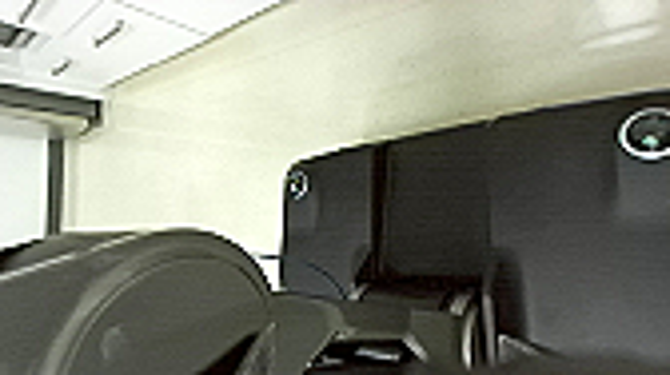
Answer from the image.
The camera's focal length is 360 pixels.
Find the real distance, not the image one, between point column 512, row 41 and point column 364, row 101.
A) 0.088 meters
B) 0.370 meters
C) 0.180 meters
B
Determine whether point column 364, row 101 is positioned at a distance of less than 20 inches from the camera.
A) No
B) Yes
A
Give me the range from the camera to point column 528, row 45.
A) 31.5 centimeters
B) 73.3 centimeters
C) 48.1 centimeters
B
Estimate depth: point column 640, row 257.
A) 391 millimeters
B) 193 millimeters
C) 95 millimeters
A
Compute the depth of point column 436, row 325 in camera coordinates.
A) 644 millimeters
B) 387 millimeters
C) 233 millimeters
B
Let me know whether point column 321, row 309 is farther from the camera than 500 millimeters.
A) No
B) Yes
A
